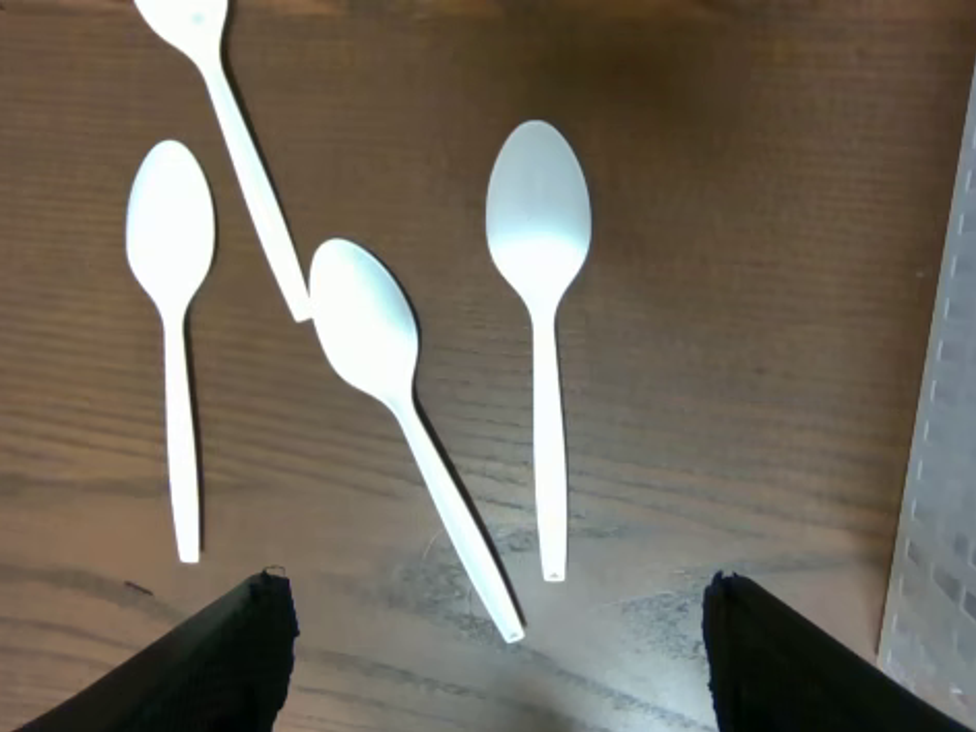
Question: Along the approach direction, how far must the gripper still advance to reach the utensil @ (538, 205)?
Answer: 172 millimeters

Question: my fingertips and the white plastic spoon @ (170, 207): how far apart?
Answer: 229 millimeters

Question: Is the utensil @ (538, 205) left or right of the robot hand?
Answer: right

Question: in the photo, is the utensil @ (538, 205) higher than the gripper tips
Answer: yes

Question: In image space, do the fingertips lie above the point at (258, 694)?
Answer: yes

